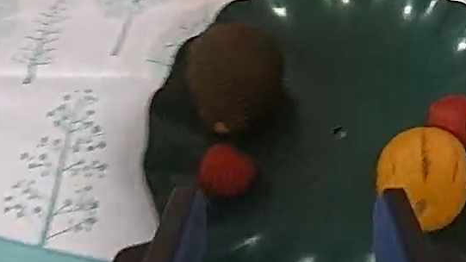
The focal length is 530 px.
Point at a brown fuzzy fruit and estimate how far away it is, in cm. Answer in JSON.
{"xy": [235, 65], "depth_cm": 31.3}
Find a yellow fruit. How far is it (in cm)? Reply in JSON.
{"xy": [422, 162], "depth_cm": 25.6}
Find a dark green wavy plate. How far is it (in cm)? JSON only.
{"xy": [369, 49], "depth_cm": 35.9}
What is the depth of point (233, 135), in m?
0.34
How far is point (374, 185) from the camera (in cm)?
30.4
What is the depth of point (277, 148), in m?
0.33
